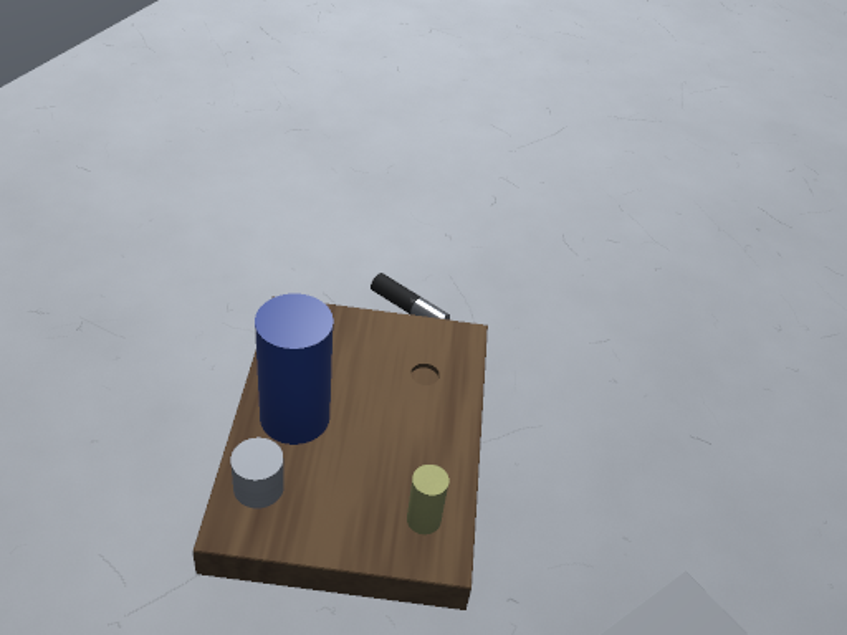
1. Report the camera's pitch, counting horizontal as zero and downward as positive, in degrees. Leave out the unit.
45
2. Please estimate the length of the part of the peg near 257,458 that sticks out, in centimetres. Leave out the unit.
2
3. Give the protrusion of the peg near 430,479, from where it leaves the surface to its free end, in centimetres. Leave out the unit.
3
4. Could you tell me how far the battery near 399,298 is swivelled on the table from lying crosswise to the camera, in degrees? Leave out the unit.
38
